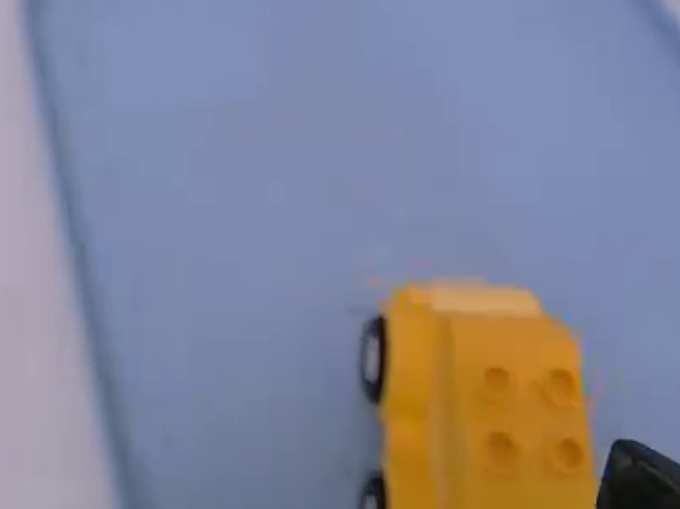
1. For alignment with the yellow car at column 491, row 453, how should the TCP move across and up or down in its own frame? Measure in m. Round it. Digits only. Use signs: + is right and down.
[0.05, 0.04]
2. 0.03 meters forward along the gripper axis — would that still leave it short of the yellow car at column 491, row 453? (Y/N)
Y
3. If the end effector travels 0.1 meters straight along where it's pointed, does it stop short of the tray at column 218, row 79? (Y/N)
Y
